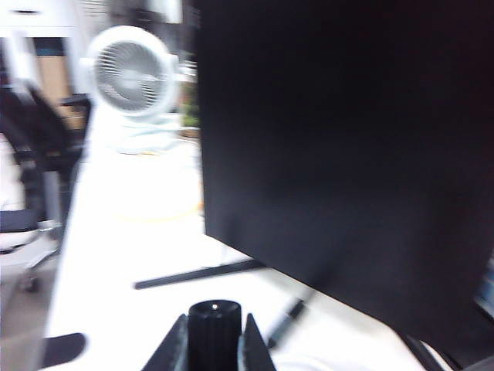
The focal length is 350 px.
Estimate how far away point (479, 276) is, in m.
0.314
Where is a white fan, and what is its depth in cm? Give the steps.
Position in the image: (133, 67)
Opposite edges: (131, 26), (132, 152)
Size in the image = √((132 − 131)² + (152 − 26)²) = 126 px
True size ≈ 31.5 cm
Depth = focal length × true size / size in the image = 350 × 31.5 / 126 = 87.5 cm
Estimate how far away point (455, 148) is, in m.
0.283
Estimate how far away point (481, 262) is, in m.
0.308
